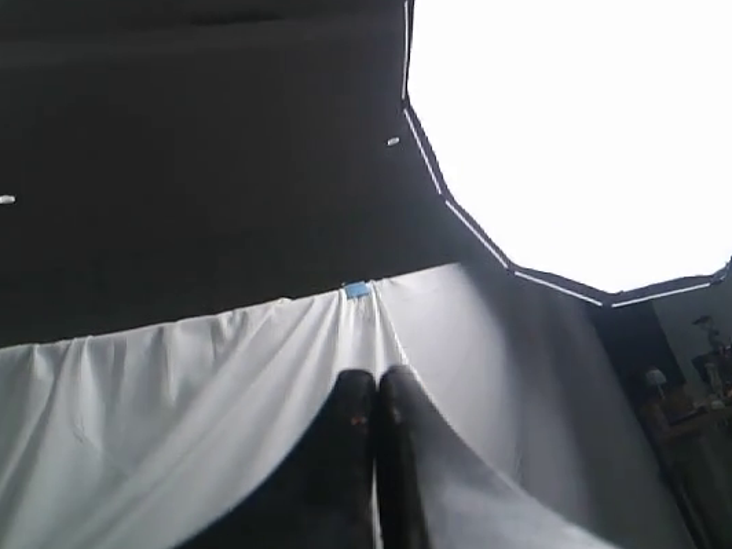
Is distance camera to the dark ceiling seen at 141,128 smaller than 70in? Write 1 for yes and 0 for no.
0
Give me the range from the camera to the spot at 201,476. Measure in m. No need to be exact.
1.20m
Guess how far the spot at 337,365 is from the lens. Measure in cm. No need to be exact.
140cm
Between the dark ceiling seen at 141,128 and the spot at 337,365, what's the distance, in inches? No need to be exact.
90in
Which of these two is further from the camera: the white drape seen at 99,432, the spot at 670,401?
the spot at 670,401
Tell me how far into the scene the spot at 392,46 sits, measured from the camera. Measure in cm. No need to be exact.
333cm
